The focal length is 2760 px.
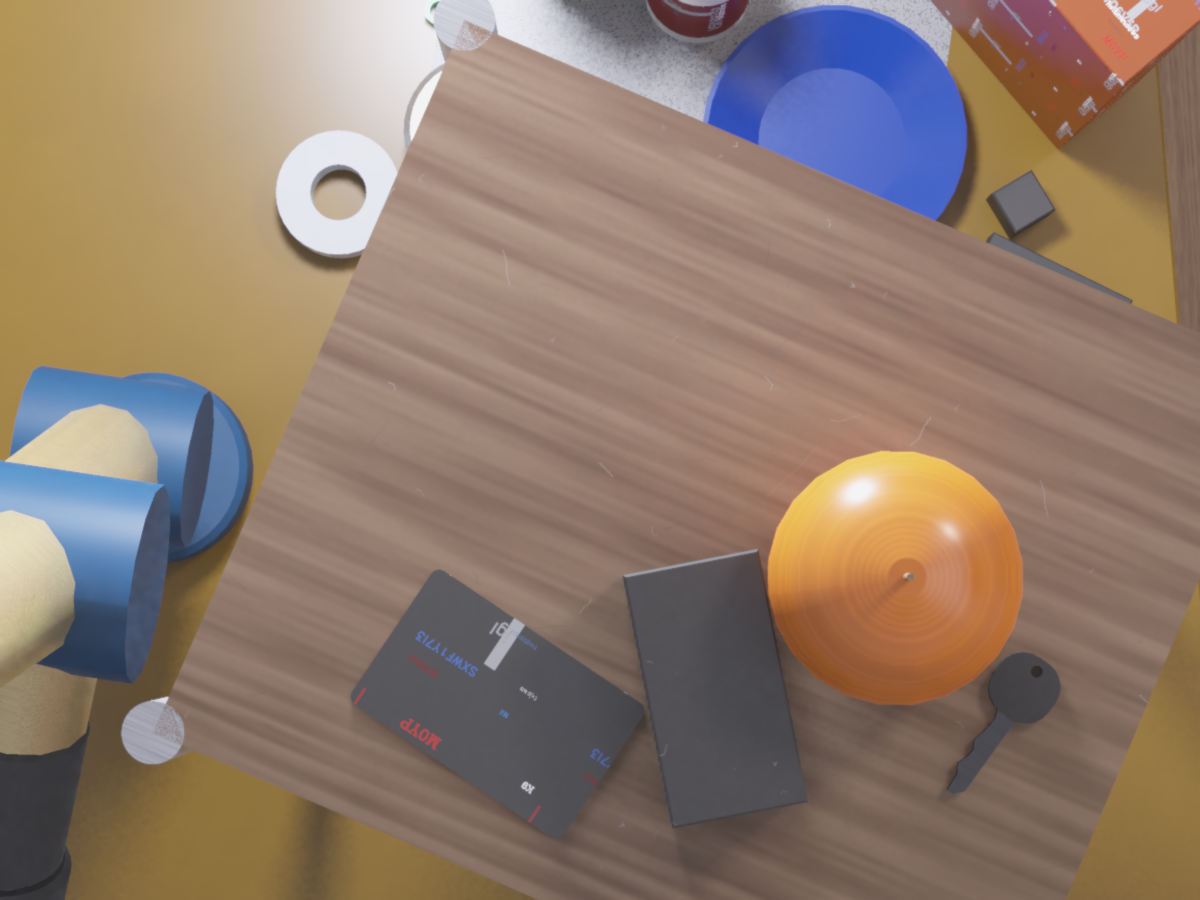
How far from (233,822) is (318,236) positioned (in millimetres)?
333

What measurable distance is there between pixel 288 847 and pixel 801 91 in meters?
0.52

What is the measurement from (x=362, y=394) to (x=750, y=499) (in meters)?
0.14

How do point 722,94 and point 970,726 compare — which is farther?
point 722,94

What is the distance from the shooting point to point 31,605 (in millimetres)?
1041

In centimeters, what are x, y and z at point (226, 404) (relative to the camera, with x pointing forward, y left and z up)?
(155.8, 21.1, 2.6)

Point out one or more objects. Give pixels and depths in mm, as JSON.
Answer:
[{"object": "plate", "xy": [848, 103], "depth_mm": 1573}]

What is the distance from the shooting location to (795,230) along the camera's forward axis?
0.94 m

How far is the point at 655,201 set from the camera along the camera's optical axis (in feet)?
3.08

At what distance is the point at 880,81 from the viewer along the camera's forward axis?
5.157 ft

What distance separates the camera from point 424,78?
1.55m

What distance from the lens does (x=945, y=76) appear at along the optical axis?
1555 millimetres

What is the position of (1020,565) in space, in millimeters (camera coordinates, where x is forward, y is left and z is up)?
(883, -134, -37)

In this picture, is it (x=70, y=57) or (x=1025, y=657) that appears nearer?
(x=1025, y=657)

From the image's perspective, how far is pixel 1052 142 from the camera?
1.57 m

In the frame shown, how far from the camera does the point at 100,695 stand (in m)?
1.56

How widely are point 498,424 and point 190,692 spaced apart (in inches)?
5.42
